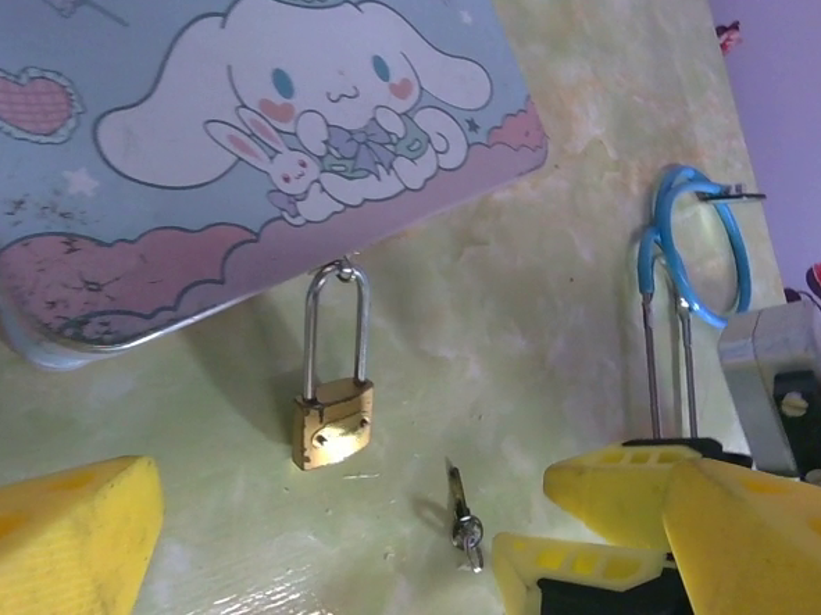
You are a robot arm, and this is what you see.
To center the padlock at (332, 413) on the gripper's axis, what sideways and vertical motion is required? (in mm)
left by 27mm / down by 58mm
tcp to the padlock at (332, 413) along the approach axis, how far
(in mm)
72mm
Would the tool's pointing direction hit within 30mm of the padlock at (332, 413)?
no
